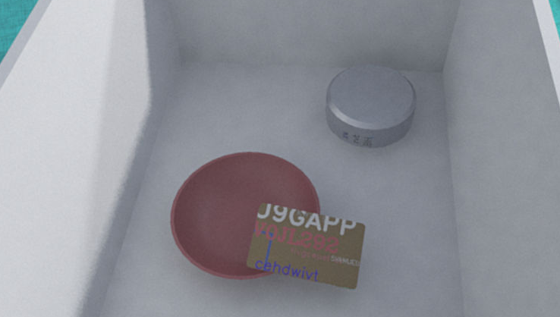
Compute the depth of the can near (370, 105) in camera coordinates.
52.4 cm
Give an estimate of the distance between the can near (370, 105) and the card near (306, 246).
15.7 cm
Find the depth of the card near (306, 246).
44.1 cm
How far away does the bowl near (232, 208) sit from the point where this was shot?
49.8 cm
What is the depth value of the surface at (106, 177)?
44.1 cm
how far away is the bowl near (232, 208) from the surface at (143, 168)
9.6 cm
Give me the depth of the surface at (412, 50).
57.8 cm
